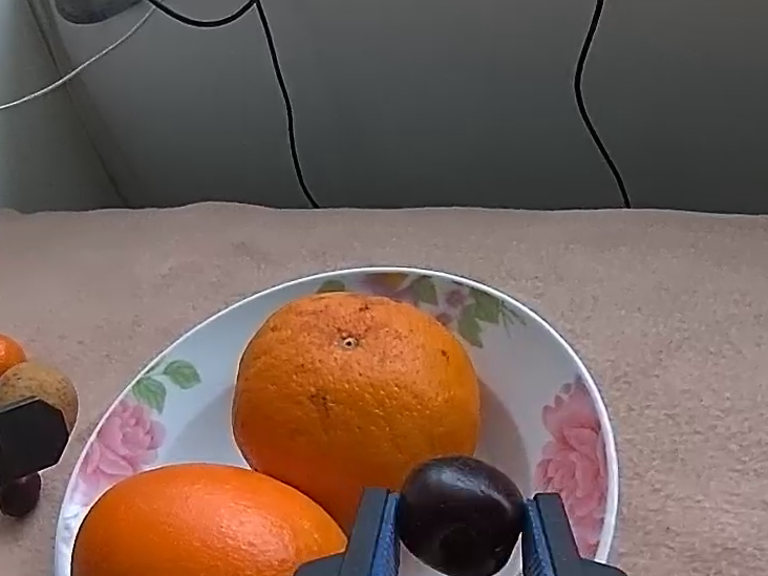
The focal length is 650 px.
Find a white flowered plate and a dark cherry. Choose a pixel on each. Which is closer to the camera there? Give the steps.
White flowered plate: at (587, 420), depth ≈ 17.8 cm
Dark cherry: at (461, 530), depth ≈ 11.2 cm
Comparison: 11.2 < 17.8
Closer to the camera: dark cherry
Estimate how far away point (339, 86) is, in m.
0.43
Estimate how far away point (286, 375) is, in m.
0.17
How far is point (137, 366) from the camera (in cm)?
27.7
